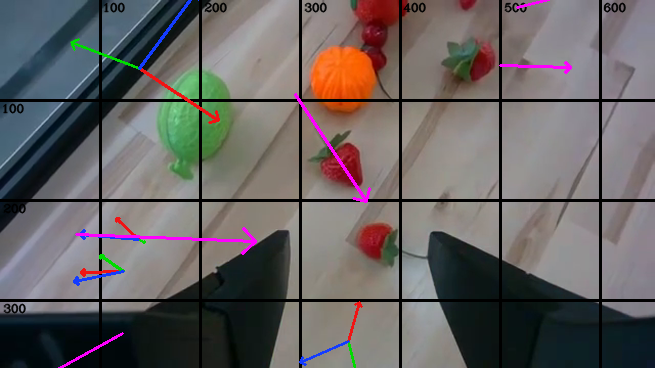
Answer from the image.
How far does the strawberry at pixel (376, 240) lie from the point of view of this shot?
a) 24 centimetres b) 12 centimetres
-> a)
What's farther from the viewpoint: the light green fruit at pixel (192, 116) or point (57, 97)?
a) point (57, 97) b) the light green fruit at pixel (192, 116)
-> a)
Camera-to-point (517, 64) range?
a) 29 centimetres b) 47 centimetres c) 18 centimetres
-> a)
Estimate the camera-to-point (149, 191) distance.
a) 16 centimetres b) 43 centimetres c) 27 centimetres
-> c)
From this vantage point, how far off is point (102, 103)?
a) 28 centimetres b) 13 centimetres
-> a)
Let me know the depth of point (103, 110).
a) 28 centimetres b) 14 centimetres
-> a)
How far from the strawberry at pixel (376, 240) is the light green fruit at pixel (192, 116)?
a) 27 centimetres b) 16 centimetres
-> b)
